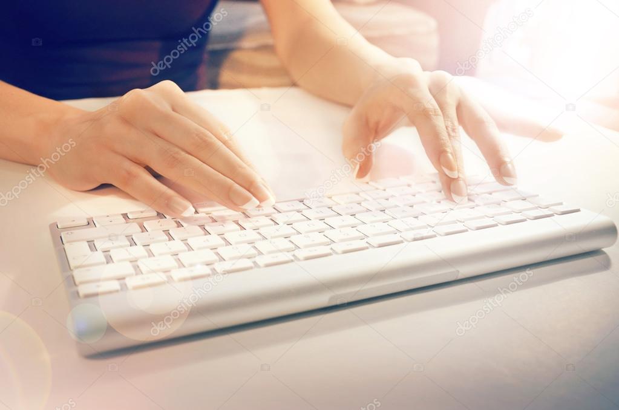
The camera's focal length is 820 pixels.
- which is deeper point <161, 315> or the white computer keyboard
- The white computer keyboard
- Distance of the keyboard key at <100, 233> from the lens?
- Roughly 415 millimetres
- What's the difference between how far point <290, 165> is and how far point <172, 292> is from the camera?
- Roughly 185 millimetres
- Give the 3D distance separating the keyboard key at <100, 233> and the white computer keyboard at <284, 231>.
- Roughly 93 millimetres
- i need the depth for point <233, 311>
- Roughly 374 millimetres
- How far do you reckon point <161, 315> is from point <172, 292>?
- Roughly 13 millimetres
